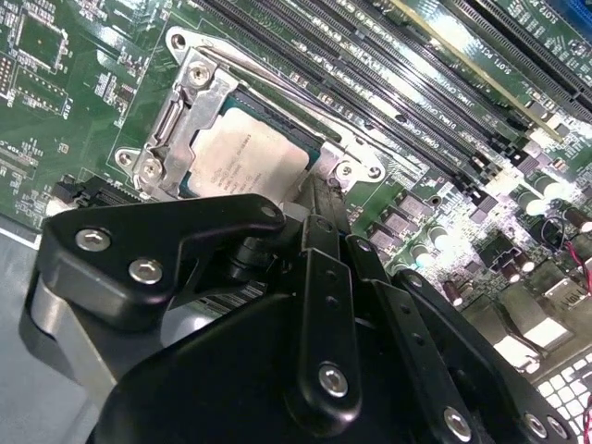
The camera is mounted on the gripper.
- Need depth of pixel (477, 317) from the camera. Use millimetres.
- Depth: 189 mm.
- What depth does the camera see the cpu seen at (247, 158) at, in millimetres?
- It's roughly 152 mm from the lens.
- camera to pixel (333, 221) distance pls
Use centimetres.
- Depth: 13.4 cm.
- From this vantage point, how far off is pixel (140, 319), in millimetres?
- It's 68 mm away.
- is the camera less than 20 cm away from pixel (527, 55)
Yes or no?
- yes
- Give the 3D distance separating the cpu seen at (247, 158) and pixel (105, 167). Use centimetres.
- 6.8 cm
